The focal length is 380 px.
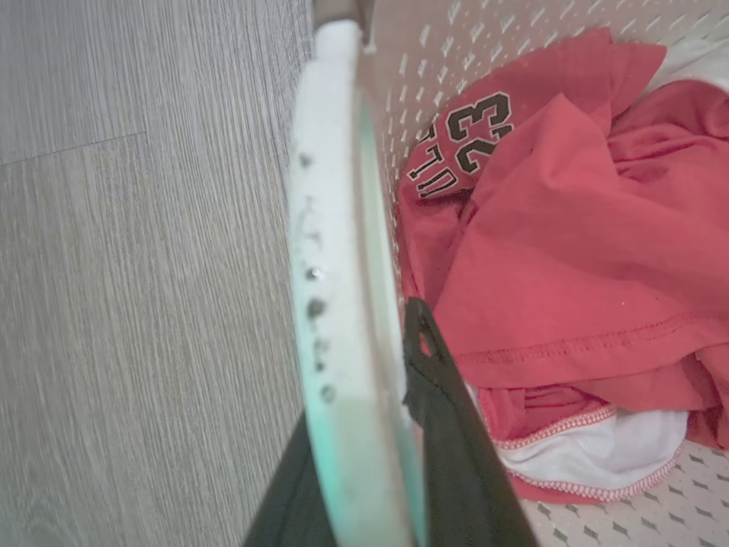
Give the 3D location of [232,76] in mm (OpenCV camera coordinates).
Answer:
(-83, -124, 236)

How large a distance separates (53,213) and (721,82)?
0.377m

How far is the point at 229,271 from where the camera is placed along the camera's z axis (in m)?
0.235

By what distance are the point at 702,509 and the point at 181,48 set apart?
0.369 m

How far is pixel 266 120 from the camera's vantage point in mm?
235

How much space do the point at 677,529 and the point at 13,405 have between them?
364 mm

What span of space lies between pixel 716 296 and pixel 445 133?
126mm

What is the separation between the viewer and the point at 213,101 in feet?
0.776

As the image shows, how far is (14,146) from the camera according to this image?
0.248 metres

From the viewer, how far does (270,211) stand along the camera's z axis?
23.4 centimetres

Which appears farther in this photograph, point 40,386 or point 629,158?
point 40,386

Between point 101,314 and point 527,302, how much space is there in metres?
0.246

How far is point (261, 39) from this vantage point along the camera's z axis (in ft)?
0.768

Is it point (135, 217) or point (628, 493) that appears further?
point (135, 217)

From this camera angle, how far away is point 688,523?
0.452 feet

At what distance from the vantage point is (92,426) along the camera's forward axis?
0.790ft

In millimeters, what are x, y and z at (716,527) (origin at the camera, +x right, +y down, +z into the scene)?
(142, 104, 133)

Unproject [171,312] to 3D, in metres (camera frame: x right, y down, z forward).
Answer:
(-0.116, 0.023, 0.237)

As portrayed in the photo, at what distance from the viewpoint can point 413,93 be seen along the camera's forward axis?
0.136 metres

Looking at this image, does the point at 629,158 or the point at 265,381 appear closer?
the point at 629,158

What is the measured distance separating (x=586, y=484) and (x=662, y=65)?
0.656 feet
